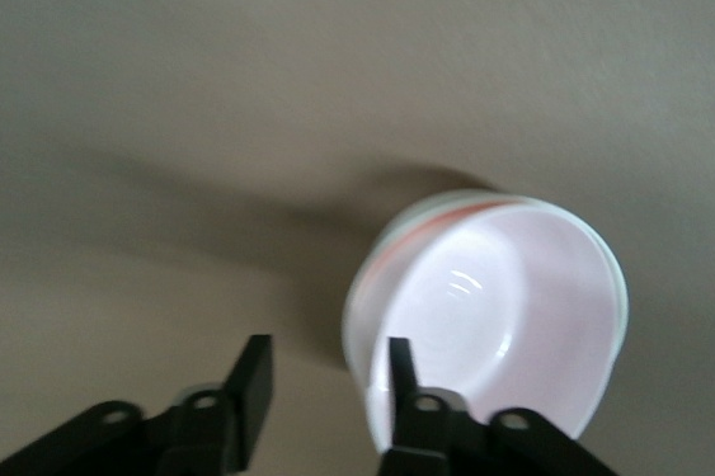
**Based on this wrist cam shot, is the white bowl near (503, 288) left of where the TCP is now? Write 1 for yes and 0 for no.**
0

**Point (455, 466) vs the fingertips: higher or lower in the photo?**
Lower.

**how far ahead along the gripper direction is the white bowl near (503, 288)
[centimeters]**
6.4 centimeters.

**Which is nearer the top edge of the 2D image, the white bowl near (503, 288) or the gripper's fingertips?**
The white bowl near (503, 288).

